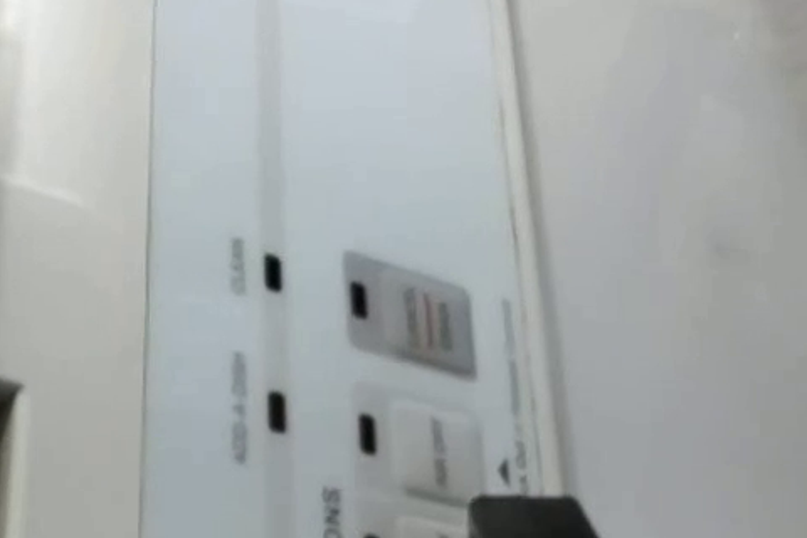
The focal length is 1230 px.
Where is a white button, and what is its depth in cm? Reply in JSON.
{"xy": [437, 463], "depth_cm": 18.2}
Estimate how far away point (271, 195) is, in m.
0.183
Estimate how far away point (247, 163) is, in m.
0.183
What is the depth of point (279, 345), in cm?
17.3
